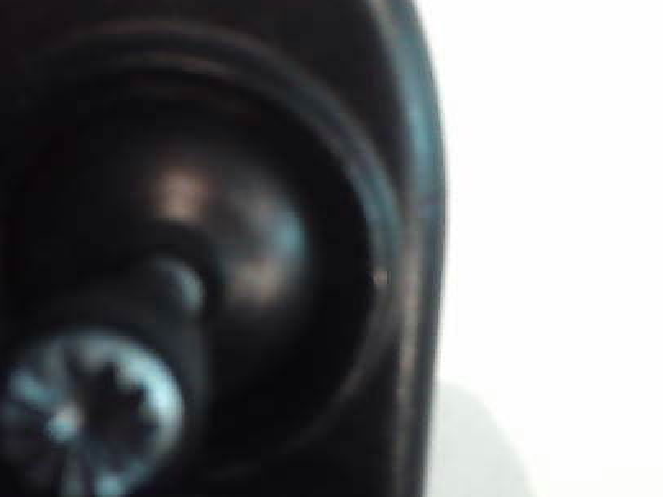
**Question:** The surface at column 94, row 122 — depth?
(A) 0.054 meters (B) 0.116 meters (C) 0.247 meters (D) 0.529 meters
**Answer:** A

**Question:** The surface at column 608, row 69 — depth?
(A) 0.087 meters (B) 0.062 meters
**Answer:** A

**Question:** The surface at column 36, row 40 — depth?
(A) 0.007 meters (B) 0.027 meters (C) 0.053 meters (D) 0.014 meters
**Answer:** C

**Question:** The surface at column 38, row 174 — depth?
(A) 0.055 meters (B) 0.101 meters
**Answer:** A

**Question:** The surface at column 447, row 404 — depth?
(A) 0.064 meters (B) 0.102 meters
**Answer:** B

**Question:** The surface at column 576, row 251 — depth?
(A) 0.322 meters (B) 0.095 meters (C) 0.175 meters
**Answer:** B

